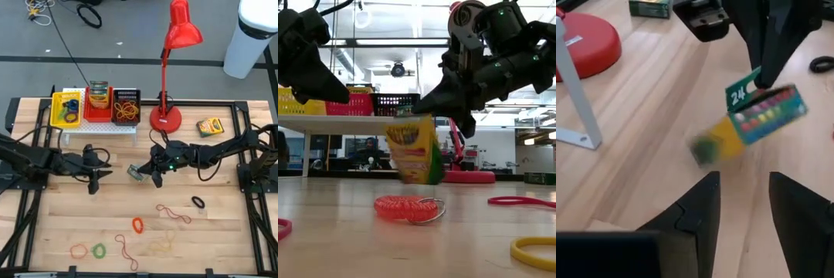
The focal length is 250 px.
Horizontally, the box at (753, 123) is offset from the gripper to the right.
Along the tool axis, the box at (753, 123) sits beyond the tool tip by 7.7 cm.
